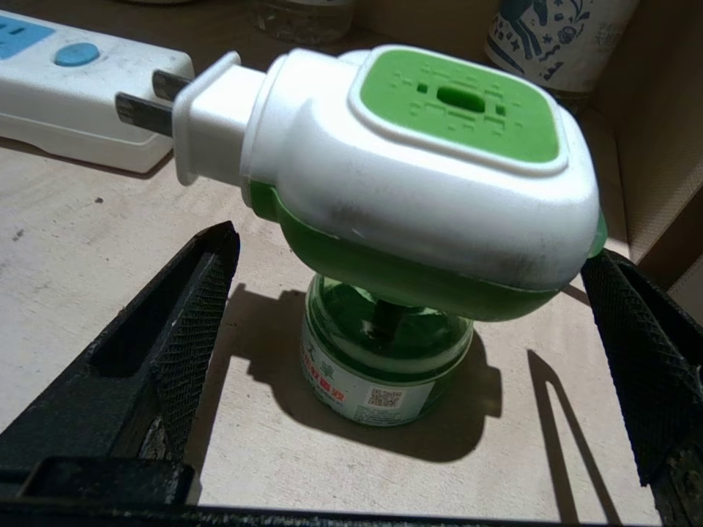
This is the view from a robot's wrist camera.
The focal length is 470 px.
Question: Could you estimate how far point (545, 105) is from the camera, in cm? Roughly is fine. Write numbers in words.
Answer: nine centimetres

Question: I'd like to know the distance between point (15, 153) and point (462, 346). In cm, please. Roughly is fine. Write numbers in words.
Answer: eighteen centimetres

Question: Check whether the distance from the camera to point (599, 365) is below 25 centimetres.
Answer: yes

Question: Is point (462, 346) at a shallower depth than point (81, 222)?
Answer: yes

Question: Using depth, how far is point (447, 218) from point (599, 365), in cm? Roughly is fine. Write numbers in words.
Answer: twelve centimetres

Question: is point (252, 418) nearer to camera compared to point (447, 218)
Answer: no

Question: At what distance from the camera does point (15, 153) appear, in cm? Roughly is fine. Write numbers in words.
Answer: nineteen centimetres

